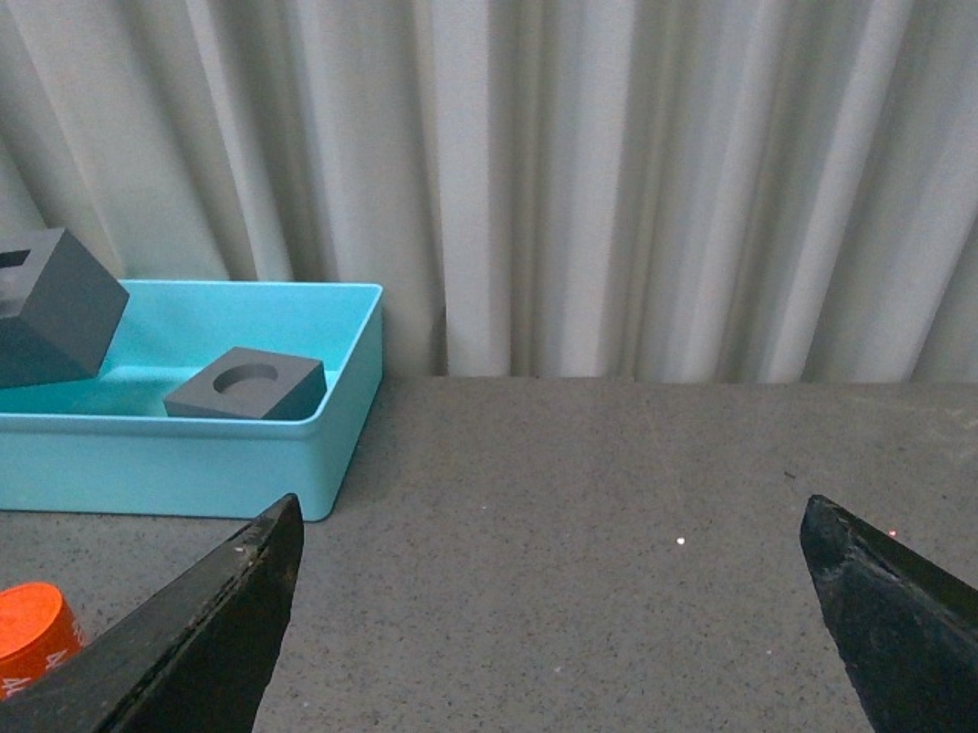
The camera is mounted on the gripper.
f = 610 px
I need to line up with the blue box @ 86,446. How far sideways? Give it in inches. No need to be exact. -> 12 in left
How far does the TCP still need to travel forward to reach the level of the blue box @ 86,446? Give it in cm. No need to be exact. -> roughly 27 cm
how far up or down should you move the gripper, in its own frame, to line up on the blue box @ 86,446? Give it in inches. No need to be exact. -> 7 in down
